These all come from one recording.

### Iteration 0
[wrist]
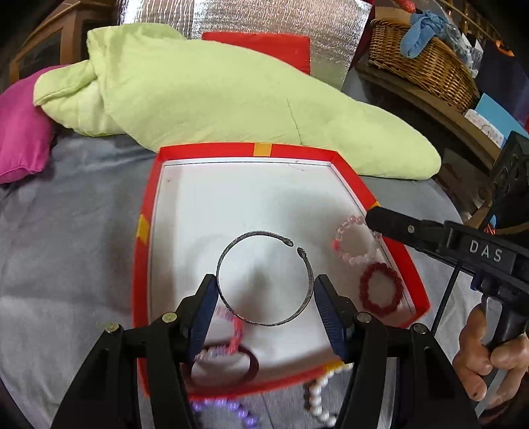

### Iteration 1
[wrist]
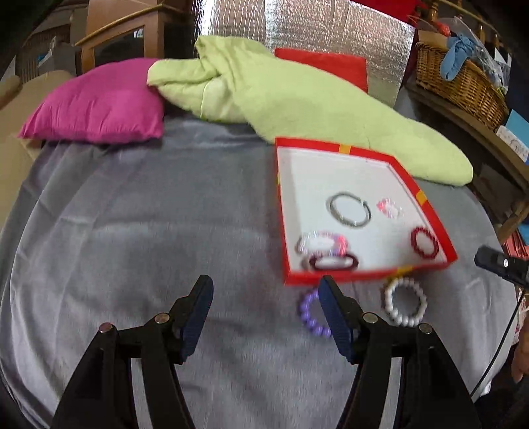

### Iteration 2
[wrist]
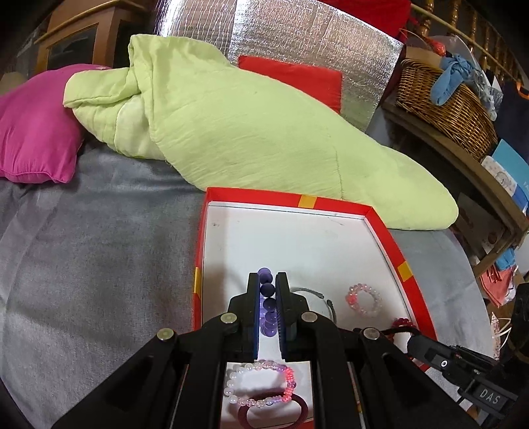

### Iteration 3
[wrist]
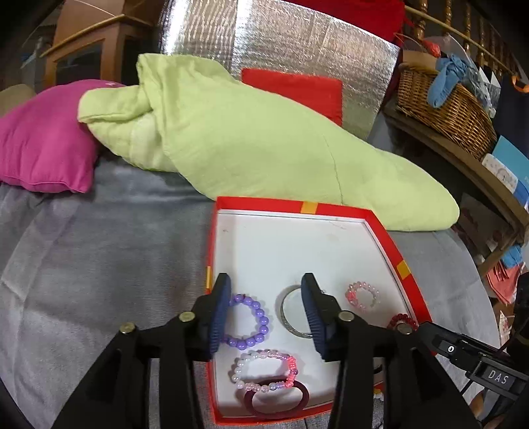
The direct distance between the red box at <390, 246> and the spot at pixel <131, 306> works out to 35 centimetres.
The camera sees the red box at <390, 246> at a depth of 27 centimetres.
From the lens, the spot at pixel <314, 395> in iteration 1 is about 13 centimetres away.
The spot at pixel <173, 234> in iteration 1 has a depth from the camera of 22 centimetres.
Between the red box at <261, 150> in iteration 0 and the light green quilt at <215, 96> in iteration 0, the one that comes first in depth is the light green quilt.
